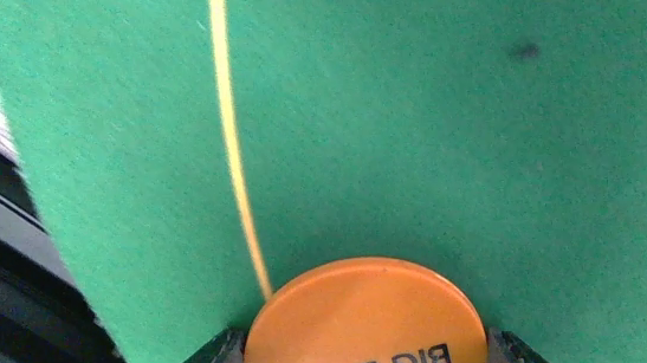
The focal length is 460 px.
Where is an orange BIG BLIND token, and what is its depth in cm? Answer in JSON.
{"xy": [366, 356], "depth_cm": 8.8}
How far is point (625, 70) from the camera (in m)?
0.077
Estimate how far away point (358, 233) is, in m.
0.084
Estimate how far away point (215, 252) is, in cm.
8.4
